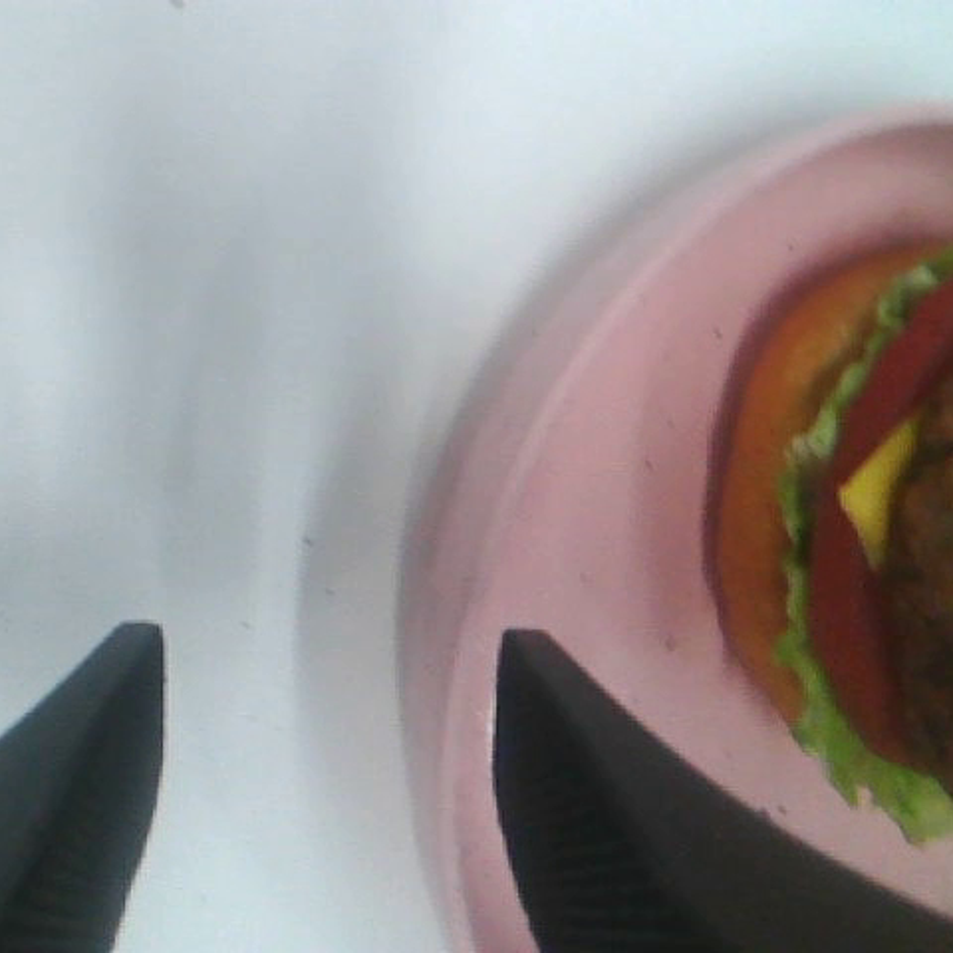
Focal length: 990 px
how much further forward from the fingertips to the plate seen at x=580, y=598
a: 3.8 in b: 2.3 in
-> b
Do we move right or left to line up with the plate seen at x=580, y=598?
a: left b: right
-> b
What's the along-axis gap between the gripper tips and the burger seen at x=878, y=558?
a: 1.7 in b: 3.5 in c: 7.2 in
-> a
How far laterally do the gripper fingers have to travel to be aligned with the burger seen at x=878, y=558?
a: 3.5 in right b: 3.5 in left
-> a
